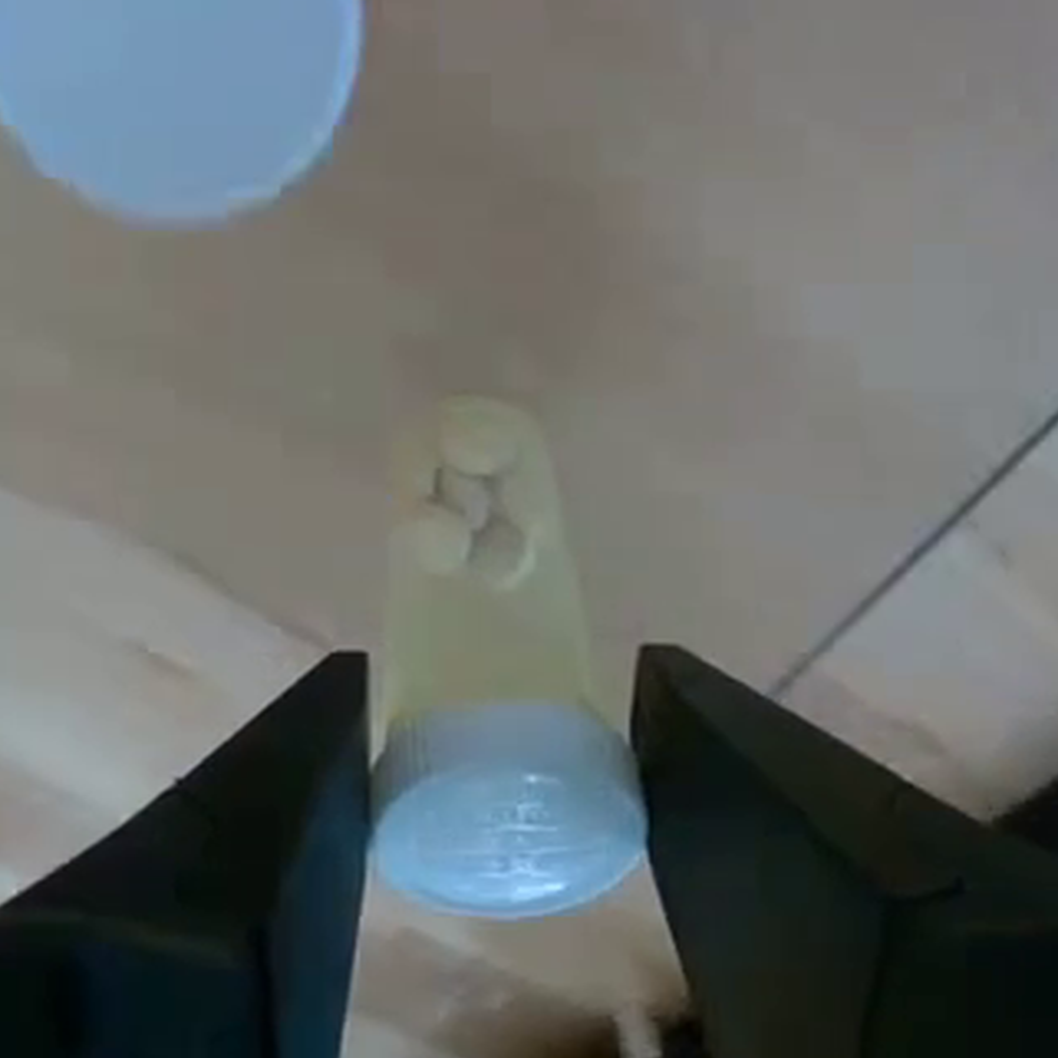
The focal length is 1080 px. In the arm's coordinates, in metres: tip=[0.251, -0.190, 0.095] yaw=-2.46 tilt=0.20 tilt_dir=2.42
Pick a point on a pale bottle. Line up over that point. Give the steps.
Pale bottle: pixel (489, 706)
Where the gripper would land: (499, 695)
Gap right in the picture ≈ -0.002 m
Gap up in the picture ≈ 0.007 m
Picture right, in the arm's axes = (cos(yaw), sin(yaw)) = (cos(-2.46), sin(-2.46)) = (-0.777, -0.630)
Picture up, in the arm's axes = (-sin(yaw), cos(yaw)) = (0.630, -0.777)
Move = gap right × picture right + gap up × picture up = -0.002 × (-0.777, -0.630) + 0.007 × (0.630, -0.777) = (0.006, -0.004) m
Goal = tip + move = (0.251, -0.190) + (0.006, -0.004) = (0.257, -0.194) m
Distance to move = √(0.006² + (-0.004)²) = 0.007 m
Lined up before the move (within 0.02 m)? 0.007 < 0.02, so yes
